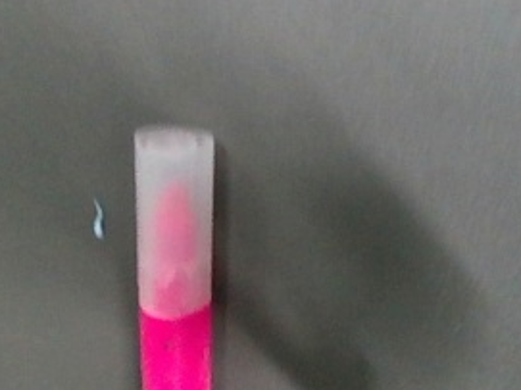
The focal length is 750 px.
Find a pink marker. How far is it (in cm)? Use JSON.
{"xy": [172, 154], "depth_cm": 14.4}
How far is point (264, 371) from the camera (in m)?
0.168
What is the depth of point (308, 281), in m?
0.156
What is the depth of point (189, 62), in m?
0.143
